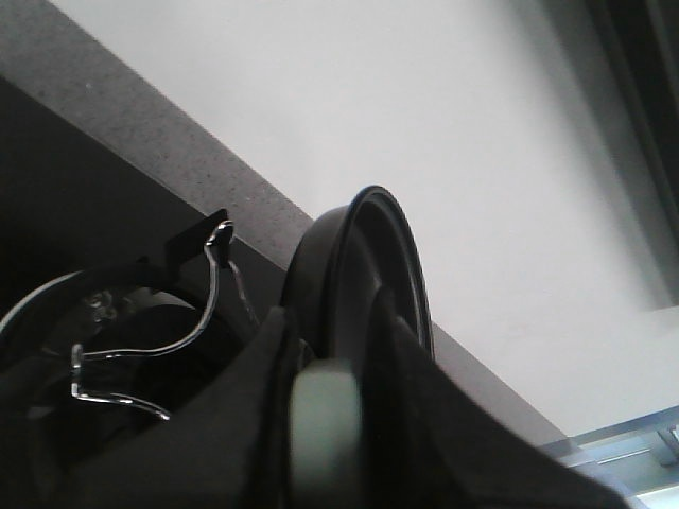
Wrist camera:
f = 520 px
The distance from the camera to the pan seen at (361, 276) comes out to 246 mm.
The photo places the spot at (266, 462) at a depth of 71 mm.
The range offset of the spot at (458, 227) beyond the spot at (162, 243) is 235 mm.
Ranking the spot at (334, 376) and the spot at (7, 42) by depth, the farther comes out as the spot at (7, 42).
The spot at (45, 223) sits 277 mm from the camera.
The photo places the spot at (402, 281) at a depth of 276 mm.
